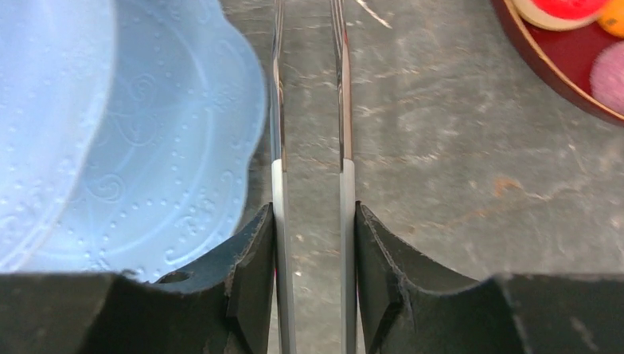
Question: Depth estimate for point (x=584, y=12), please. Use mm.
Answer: about 205 mm

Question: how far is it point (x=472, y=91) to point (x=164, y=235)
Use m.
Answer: about 0.231 m

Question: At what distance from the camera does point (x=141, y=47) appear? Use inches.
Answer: about 9.3 in

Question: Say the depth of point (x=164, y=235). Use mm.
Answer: about 232 mm

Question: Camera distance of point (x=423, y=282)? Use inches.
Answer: about 2.7 in

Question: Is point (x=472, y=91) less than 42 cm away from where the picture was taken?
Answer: yes

